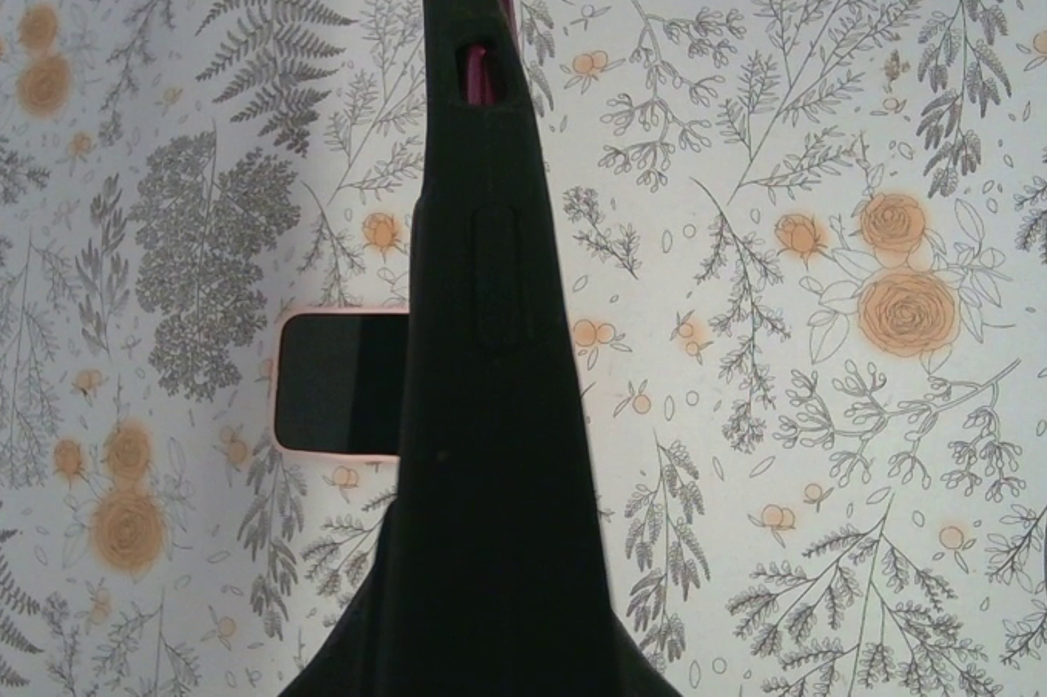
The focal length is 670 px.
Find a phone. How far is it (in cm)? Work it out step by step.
Position in the image: (341, 350)
Edges: (333, 455), (344, 310)
Apparent size = √((344 - 333)² + (455 - 310)²) = 145 px
True size ≈ 7.2 cm
Depth = focal length × true size / apparent size = 670 × 7.2 / 145 = 33.3 cm
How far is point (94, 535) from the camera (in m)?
0.365
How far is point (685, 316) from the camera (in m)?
0.312
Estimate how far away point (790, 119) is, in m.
0.314
